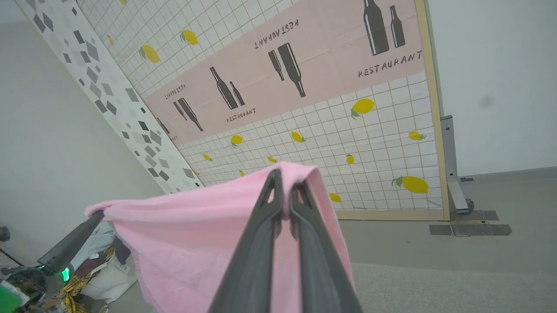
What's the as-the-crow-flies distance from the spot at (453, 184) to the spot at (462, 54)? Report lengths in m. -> 0.484 meters
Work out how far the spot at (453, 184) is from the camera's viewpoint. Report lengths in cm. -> 84.2 centimeters
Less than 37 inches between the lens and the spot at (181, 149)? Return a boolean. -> False
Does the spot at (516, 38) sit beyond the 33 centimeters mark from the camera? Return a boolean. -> True
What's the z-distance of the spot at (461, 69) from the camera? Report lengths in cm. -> 69.6 centimeters
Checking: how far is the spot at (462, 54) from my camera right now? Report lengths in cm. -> 67.4 centimeters
